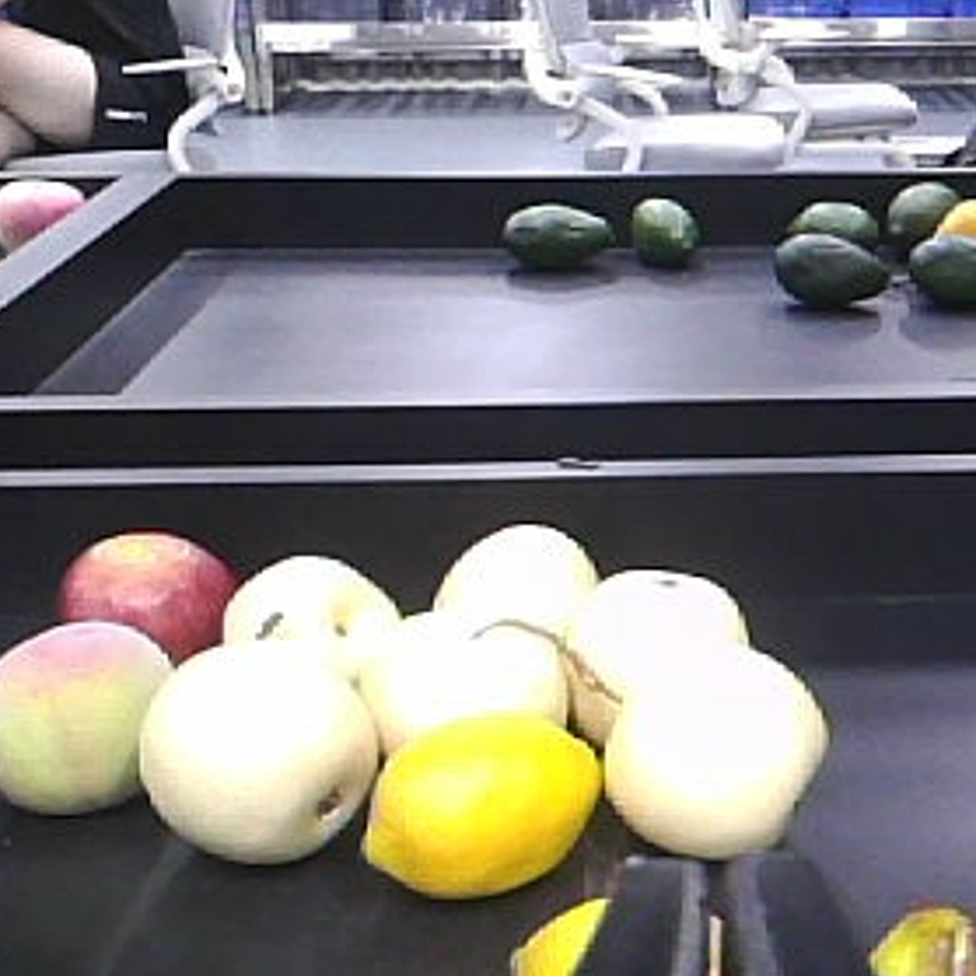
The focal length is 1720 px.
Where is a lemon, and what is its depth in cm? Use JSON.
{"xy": [488, 795], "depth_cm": 61.7}
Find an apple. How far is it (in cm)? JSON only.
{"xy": [61, 701], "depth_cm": 67.4}
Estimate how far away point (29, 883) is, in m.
0.650
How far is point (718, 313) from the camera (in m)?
1.416
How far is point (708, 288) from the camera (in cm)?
149.1
